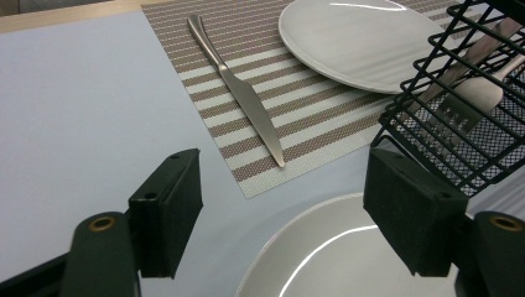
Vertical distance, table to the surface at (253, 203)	0mm.
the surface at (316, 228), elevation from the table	17mm.
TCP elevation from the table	78mm.
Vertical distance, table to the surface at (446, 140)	48mm.
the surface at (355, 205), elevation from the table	21mm.
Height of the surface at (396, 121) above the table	35mm.
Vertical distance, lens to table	172mm.
